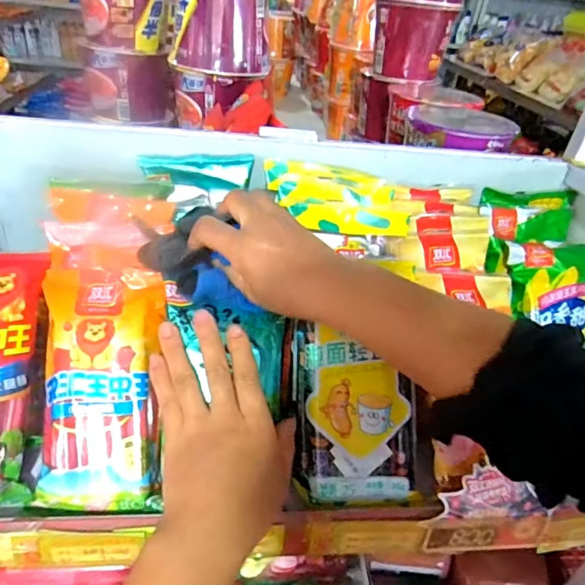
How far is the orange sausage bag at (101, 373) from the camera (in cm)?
36.8
